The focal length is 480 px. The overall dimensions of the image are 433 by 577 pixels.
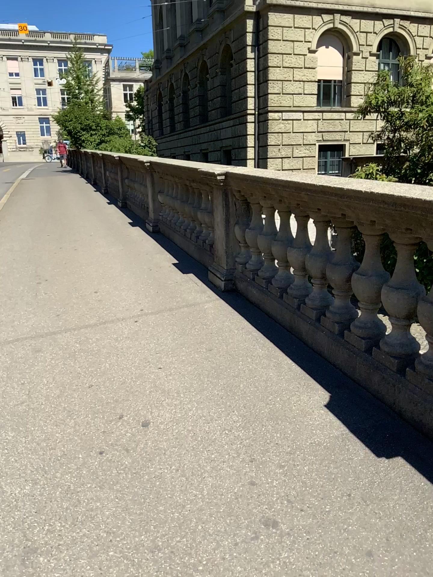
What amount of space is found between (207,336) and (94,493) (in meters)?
1.61

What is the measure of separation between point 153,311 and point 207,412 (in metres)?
1.63

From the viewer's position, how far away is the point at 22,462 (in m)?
2.13

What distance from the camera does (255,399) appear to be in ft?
8.32

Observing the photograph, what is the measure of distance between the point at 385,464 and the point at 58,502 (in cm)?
132

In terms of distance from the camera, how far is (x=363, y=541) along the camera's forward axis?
5.34ft

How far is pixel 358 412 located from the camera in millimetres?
2348

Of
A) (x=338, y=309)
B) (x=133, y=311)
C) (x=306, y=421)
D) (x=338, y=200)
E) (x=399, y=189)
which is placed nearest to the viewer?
(x=399, y=189)

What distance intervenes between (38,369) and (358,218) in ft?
6.90

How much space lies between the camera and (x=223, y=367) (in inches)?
114

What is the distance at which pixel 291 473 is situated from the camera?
1971mm

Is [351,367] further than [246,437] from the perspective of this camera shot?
Yes

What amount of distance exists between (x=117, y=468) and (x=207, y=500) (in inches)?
17.4

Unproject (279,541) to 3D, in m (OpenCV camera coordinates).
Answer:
(0.21, 0.87, 1.64)

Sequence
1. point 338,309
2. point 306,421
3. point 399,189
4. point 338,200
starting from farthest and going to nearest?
point 338,309 → point 338,200 → point 306,421 → point 399,189

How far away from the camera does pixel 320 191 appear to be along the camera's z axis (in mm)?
2645

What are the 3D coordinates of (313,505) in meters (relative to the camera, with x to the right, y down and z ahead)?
(0.36, 0.81, 1.79)

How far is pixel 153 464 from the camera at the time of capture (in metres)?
2.06

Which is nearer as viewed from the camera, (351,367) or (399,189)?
(399,189)

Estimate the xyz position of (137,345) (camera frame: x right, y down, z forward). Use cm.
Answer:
(-55, 40, 329)

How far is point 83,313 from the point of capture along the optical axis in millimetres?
3924

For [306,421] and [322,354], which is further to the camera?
[322,354]

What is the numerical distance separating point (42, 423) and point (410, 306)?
1.90 meters
